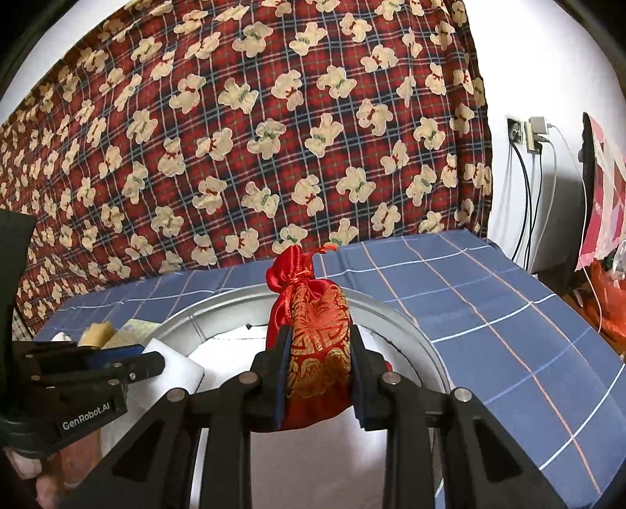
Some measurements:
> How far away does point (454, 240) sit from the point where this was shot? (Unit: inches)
17.7in.
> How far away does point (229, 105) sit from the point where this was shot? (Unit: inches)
13.2in.
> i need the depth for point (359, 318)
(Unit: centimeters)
24.2cm.
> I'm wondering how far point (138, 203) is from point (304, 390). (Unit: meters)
0.494m.
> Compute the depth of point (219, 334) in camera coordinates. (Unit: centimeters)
26.5cm.
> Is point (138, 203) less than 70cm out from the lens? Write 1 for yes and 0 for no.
1
